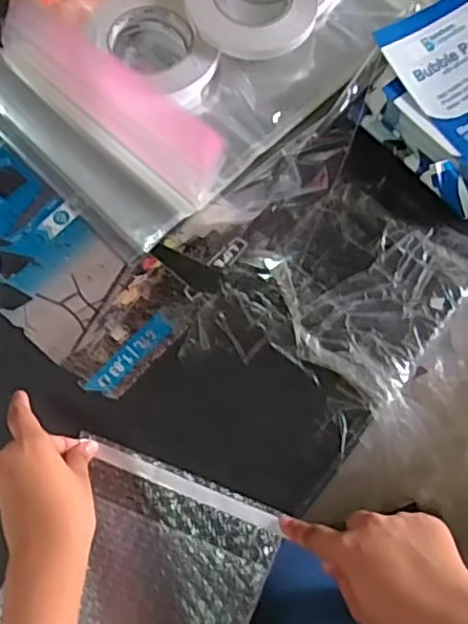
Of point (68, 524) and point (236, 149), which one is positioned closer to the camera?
point (68, 524)

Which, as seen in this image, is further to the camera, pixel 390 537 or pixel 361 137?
pixel 361 137

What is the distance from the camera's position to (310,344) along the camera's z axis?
1.788ft

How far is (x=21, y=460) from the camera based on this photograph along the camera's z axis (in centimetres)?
42.6

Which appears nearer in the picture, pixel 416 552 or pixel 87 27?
pixel 416 552

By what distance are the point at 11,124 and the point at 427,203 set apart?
0.401 m

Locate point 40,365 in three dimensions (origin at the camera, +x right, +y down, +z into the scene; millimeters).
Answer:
(-166, 47, 547)

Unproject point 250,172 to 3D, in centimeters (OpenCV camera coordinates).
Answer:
(1.6, -12.8, 60.9)

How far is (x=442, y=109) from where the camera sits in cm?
60.4

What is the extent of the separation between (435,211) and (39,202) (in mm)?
368

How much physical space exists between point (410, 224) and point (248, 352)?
194mm

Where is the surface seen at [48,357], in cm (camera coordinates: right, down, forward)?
(-15.9, 4.0, 55.0)

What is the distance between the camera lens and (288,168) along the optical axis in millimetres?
598

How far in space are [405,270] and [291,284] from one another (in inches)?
4.09

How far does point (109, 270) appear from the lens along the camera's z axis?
58.3cm

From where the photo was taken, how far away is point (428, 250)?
58.0cm

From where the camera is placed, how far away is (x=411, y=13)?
2.098 feet

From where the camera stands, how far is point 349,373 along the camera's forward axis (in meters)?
0.535

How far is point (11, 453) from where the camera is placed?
1.418 feet

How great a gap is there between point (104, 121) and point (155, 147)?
2.43 inches

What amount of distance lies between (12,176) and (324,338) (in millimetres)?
330
